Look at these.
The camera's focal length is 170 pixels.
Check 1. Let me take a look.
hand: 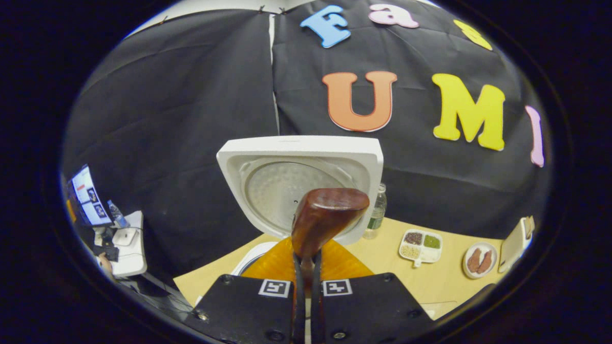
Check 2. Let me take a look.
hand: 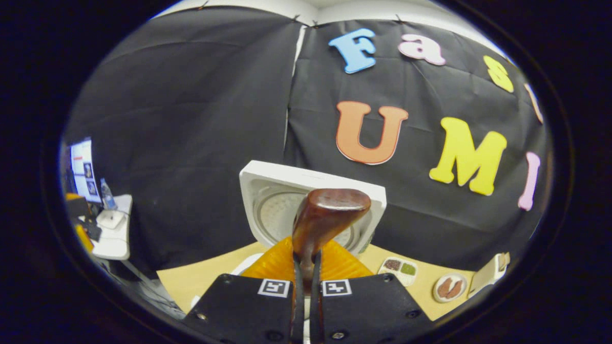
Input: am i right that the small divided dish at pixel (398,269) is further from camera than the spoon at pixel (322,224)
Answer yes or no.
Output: yes
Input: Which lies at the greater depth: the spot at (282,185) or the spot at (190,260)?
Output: Comparing how far the spot at (282,185) and the spot at (190,260) are from the camera, the farther is the spot at (190,260).
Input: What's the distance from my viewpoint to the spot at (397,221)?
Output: In camera coordinates, the spot at (397,221) has a depth of 61.9 cm.
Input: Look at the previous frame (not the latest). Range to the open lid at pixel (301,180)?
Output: The open lid at pixel (301,180) lies at roughly 20.0 cm from the camera.
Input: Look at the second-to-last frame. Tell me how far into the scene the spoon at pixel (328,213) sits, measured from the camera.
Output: The distance between the camera and the spoon at pixel (328,213) comes out to 7.4 cm.
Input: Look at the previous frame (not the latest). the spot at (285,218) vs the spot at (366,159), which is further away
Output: Of the pair the spot at (285,218) and the spot at (366,159), the one farther out is the spot at (285,218).
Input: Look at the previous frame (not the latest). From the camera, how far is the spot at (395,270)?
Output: In camera coordinates, the spot at (395,270) has a depth of 33.2 cm.
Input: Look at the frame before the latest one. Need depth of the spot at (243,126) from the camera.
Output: The depth of the spot at (243,126) is 83.5 cm.
